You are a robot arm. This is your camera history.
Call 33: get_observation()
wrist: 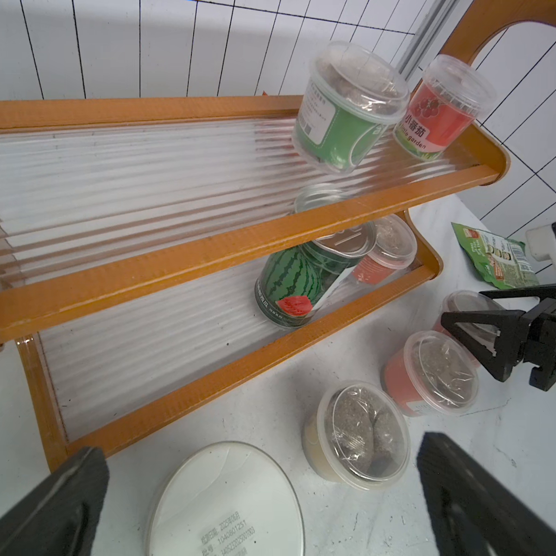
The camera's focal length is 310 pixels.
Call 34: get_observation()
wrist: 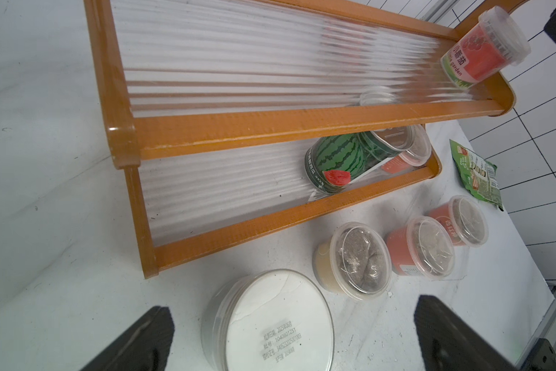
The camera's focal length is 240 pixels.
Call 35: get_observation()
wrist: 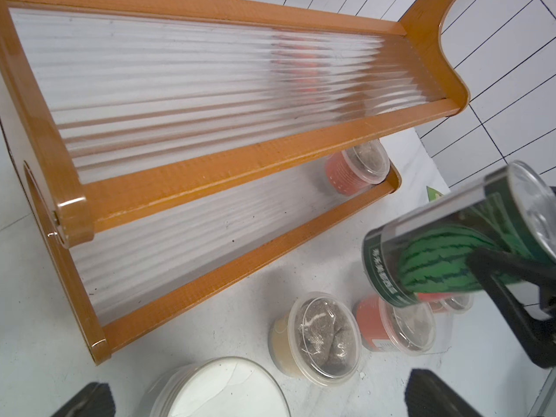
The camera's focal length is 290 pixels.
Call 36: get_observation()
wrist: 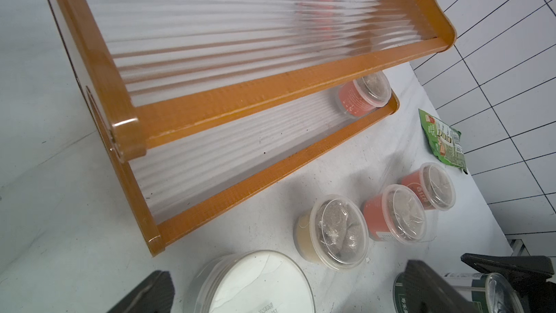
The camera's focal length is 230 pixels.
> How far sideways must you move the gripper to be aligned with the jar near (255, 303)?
1.3 cm left.
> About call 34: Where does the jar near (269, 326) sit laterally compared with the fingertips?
0.6 cm left.
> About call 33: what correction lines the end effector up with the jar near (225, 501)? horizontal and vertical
1.0 cm left, then 8.8 cm down.
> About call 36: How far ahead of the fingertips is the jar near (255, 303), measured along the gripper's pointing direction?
3.5 cm.
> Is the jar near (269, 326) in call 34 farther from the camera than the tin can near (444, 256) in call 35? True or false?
False.
